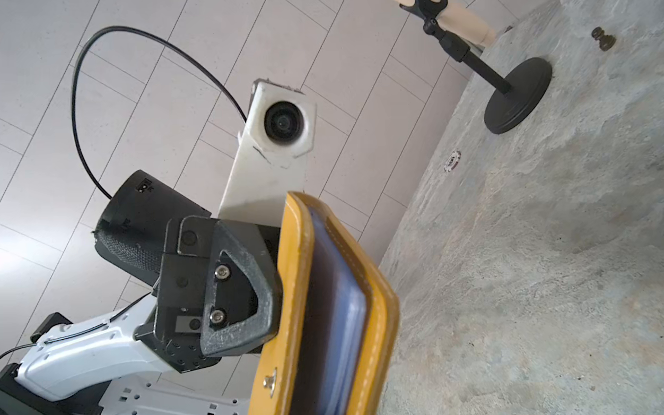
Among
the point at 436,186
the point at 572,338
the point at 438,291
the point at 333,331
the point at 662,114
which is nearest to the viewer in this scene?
the point at 333,331

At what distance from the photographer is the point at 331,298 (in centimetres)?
10.2

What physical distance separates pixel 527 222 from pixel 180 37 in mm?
678

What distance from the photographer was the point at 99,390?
0.432 meters

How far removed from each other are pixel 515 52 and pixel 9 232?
975 mm

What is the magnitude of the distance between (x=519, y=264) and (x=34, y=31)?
860 mm

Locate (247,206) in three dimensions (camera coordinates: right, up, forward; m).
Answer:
(-0.053, -0.001, 0.232)

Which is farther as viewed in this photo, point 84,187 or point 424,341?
point 84,187

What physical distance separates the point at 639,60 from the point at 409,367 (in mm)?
436

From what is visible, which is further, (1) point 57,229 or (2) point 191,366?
(1) point 57,229

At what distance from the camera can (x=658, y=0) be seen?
386 mm

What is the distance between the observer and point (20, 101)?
692mm

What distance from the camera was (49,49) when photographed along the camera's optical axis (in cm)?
69.2

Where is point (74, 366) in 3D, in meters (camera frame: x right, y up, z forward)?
(-0.255, -0.149, 0.365)

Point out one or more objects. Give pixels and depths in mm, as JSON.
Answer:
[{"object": "blue sleeves", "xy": [338, 327], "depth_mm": 95}]

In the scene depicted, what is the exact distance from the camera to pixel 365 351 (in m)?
0.087

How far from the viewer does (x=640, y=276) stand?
26.6 cm

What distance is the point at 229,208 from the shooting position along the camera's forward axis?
9.08 inches
